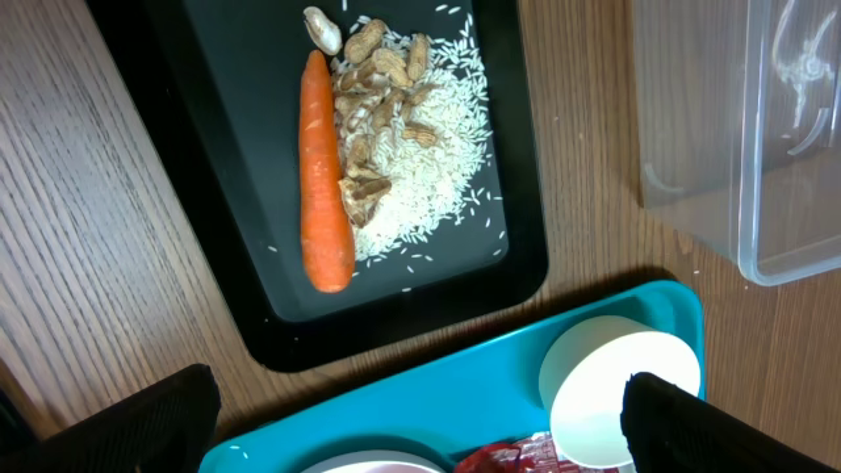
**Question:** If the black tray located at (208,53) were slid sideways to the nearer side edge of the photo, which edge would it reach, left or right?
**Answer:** Left.

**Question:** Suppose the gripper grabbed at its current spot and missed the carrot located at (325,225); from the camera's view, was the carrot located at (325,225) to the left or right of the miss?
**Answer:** Left.

